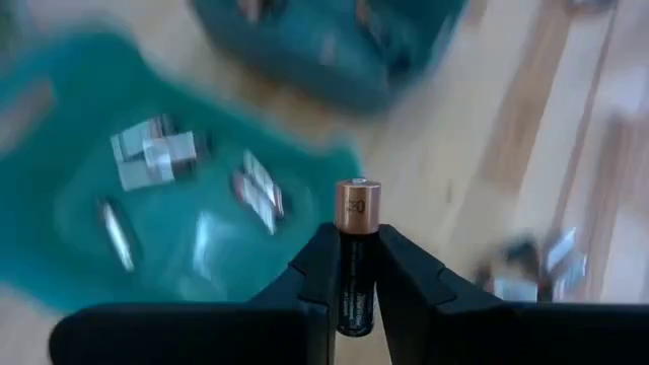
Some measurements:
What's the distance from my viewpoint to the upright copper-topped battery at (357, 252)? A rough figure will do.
It's roughly 10cm from the lens.
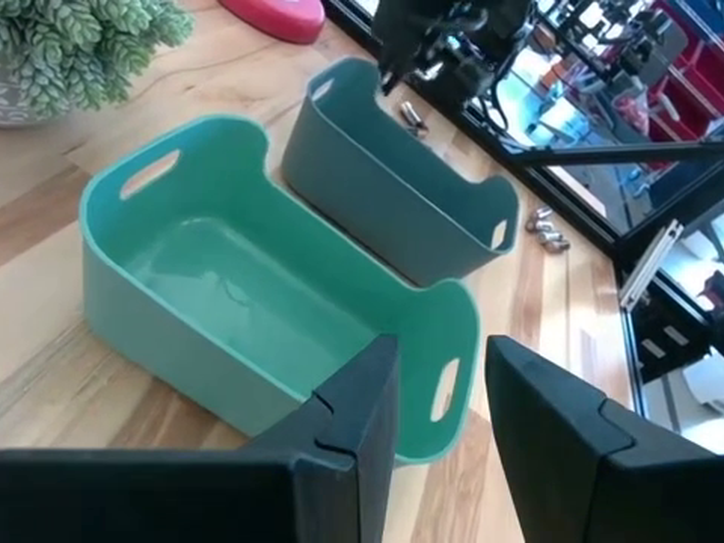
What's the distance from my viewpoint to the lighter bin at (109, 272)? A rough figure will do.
It's roughly 20cm from the lens.
